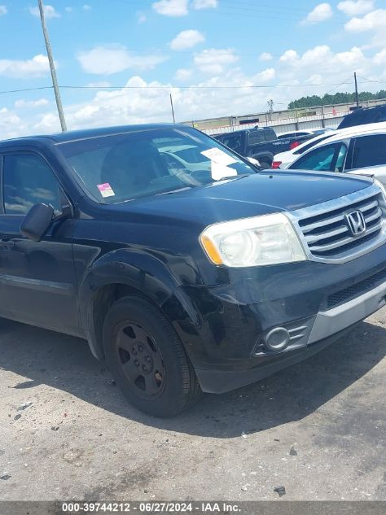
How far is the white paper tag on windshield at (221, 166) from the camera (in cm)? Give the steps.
Endpoints: (214, 147), (227, 177)
Actual span ≈ 27.6 cm
Span in pixels = √((227 − 214)² + (177 − 147)²) = 33 px
Focal length ≈ 590 px
Depth = focal length × actual span / span in pixels = 590 × 27.6 / 33 = 493.5 cm
